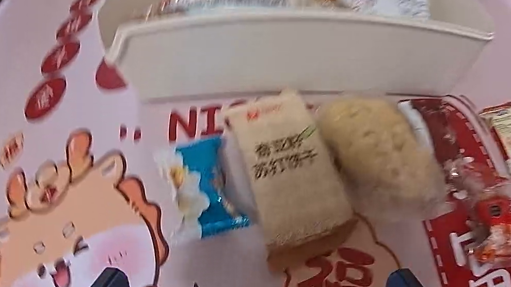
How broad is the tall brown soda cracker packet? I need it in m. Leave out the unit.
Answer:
0.058
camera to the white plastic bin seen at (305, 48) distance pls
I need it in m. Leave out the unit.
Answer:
0.208
